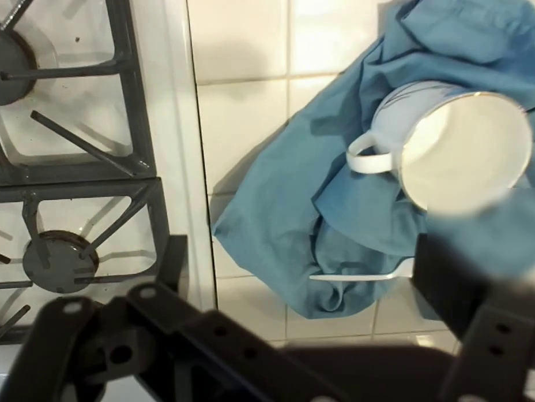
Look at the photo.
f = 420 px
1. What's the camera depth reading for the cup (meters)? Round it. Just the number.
0.31
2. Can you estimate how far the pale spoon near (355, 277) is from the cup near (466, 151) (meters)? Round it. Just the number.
0.20
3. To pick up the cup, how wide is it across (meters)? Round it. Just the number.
0.11
